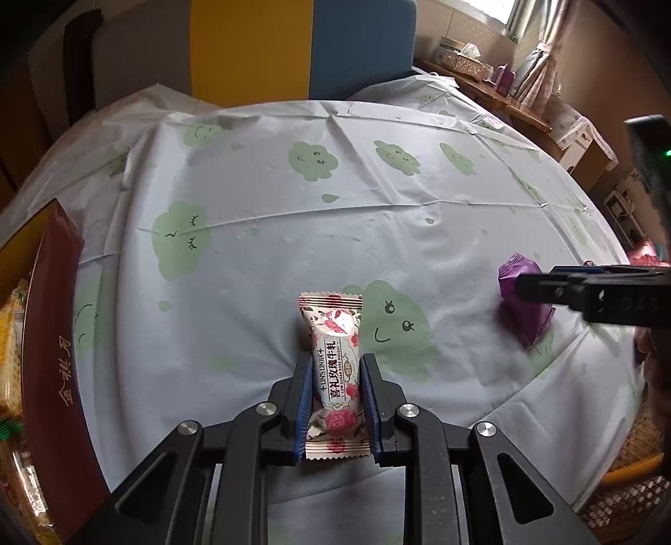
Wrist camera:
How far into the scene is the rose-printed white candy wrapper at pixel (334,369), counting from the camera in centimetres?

Roughly 10.7 cm

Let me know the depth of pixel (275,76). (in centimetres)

Roughly 56.3 cm

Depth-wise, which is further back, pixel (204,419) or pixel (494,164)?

Pixel (494,164)

